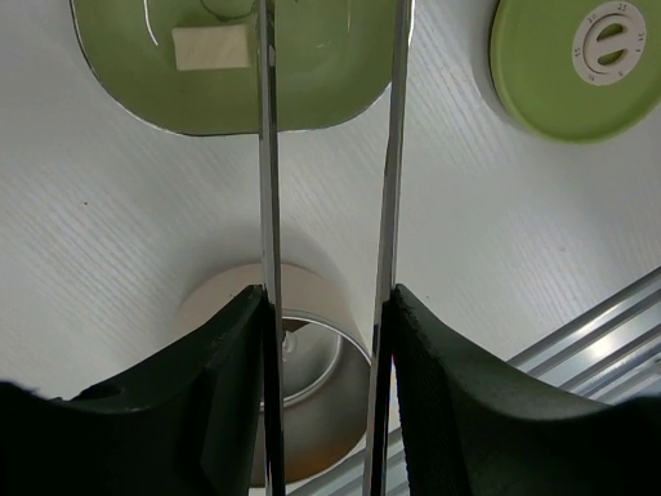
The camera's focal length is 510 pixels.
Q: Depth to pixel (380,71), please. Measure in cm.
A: 23.6 cm
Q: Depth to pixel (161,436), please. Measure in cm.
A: 6.2 cm
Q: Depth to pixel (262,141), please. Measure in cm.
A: 24.9 cm
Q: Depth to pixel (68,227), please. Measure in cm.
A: 26.7 cm
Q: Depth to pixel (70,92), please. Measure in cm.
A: 23.9 cm
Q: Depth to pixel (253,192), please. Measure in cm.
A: 27.7 cm
